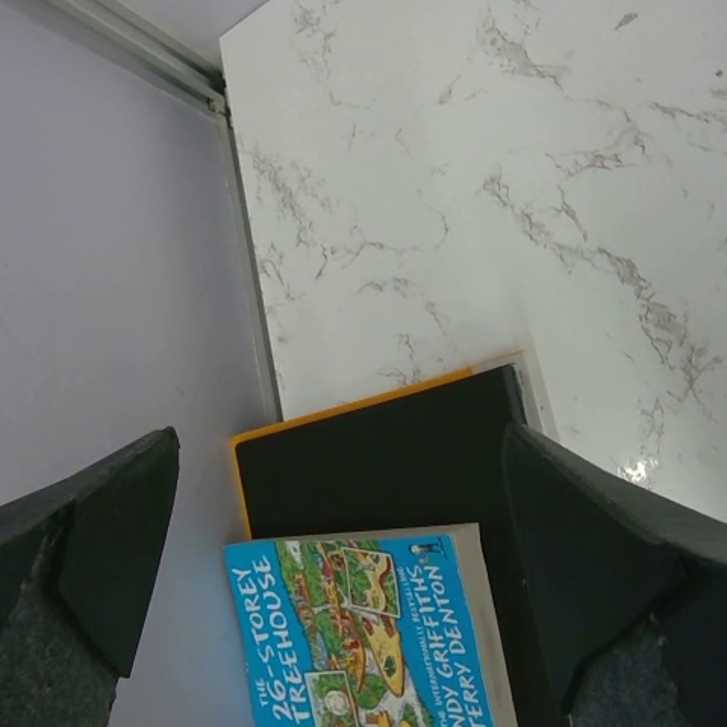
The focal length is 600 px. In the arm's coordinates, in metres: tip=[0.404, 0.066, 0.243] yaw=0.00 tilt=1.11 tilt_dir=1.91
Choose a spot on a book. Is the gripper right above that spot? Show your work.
Book: pixel (371, 627)
Where the gripper would land: (566, 440)
Error right in the picture ≈ -0.108 m
Error up in the picture ≈ -0.110 m
Picture right, in the arm's axes = (cos(yaw), sin(yaw)) = (cos(0.00), sin(0.00)) = (1.000, 0.000)
Picture up, in the arm's axes = (-sin(yaw), cos(yaw)) = (0.000, 1.000)
Move = error right * picture right + error up * picture up = -0.108 * (1.000, 0.000) + (-0.110) * (0.000, 1.000) = (-0.108, -0.110) m
Target = tip + move = (0.404, 0.066) + (-0.108, -0.110) = (0.296, -0.044) m
Distance to move = sqrt((-0.108)^2 + (-0.110)^2) = 0.154 m
Lined up (within 0.02 m)? 0.154 >= 0.02, so no
